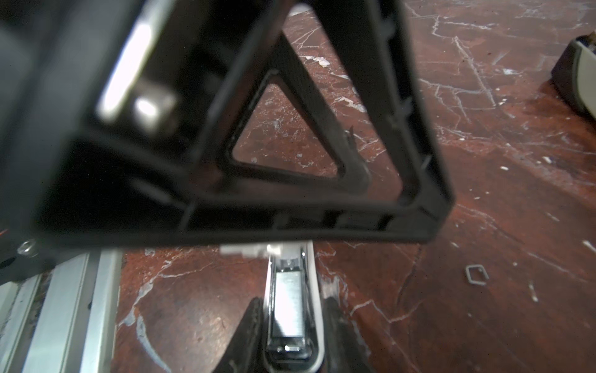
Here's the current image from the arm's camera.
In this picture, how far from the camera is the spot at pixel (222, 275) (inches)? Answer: The depth is 5 inches.
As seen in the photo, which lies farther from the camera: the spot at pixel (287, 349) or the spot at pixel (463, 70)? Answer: It's the spot at pixel (463, 70).
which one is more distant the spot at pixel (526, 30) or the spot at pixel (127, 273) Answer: The spot at pixel (526, 30) sits farther back.
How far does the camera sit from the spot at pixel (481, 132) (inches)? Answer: It's about 6 inches away.
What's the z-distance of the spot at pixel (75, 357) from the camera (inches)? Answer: Depth: 4 inches.
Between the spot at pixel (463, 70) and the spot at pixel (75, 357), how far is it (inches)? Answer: 14 inches or so.
